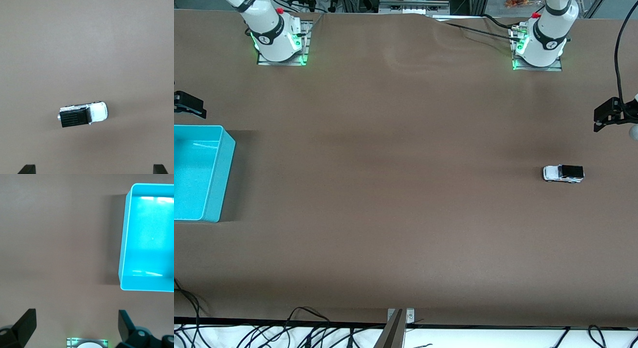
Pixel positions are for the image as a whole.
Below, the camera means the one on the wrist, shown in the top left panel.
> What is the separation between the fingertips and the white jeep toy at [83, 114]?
The white jeep toy at [83, 114] is 359mm away.
